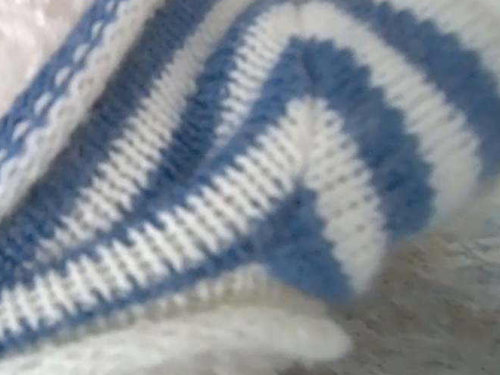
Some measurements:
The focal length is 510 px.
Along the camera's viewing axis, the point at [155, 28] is 2.9 in out.
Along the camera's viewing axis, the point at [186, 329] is 2.6 in out.
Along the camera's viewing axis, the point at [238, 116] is 2.8 in out.
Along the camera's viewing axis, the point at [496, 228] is 5.3 in out.
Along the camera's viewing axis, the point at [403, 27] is 3.1 in out.
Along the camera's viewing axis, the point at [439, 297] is 5.3 in out.
